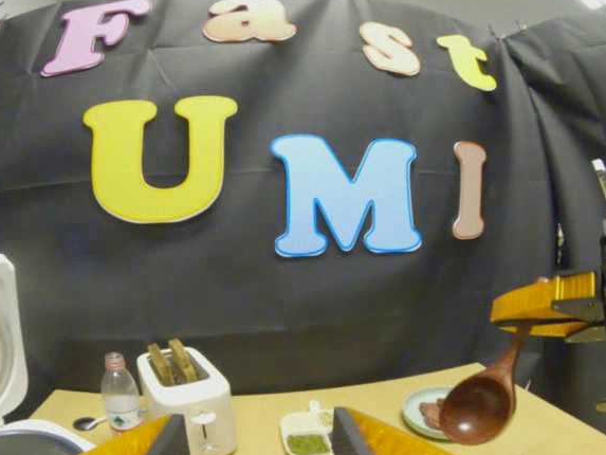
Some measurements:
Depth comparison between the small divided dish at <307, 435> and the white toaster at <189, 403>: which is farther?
The small divided dish
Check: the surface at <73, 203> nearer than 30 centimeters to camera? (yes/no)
No
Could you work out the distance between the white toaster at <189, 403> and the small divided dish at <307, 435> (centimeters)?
26.9 centimeters
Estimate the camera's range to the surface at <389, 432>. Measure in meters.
0.106 meters
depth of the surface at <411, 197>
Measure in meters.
0.840 meters
